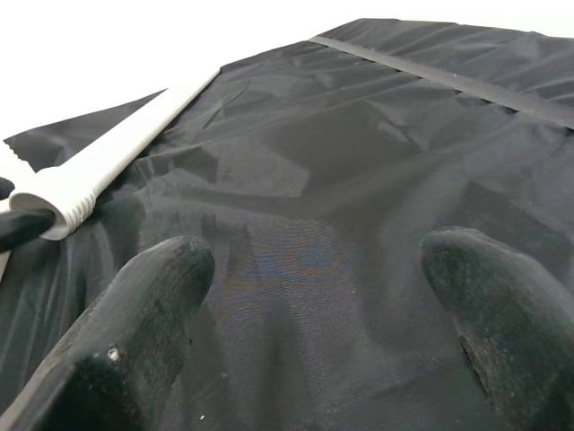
The distance from the camera to pixel column 253, row 168 comes out to 268 mm.
The distance from the camera to pixel column 217, row 123 is 379 mm.
distance from pixel column 260, row 123 to pixel column 217, row 123 is roughly 61 mm
Between pixel column 183, row 199 and pixel column 232, row 84, the one more in the foreground is pixel column 183, row 199.
